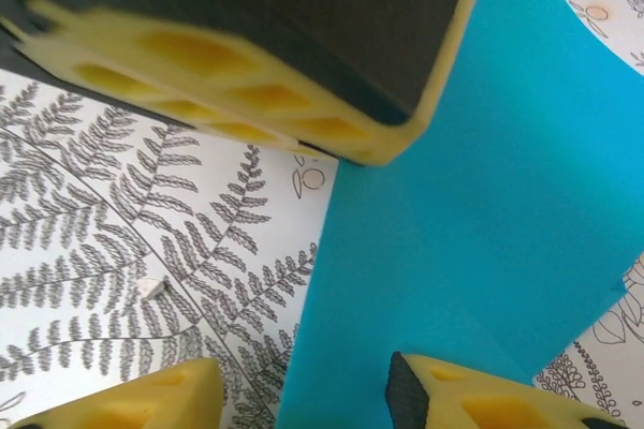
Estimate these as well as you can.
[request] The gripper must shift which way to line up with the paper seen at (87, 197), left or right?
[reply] Left
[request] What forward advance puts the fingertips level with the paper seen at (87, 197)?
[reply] About 50 mm
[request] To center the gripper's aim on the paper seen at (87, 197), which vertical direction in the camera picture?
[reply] Up
